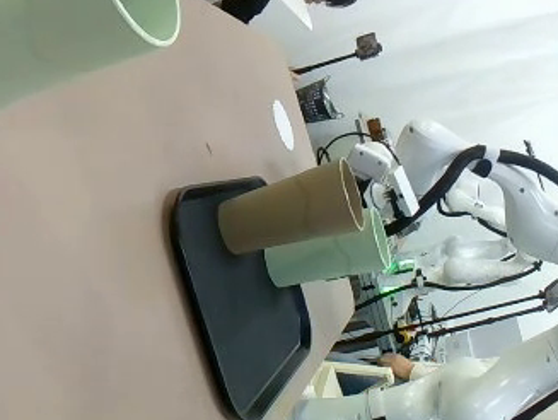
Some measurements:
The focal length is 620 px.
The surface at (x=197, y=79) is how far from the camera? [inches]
30.8 inches.

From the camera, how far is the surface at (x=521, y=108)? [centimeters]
320.3 centimeters.

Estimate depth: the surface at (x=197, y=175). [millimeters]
704 millimeters.

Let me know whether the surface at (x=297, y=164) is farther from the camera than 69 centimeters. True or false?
True.

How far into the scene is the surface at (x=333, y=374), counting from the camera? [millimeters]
1808 millimeters.

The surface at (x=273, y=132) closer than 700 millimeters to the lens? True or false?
False.

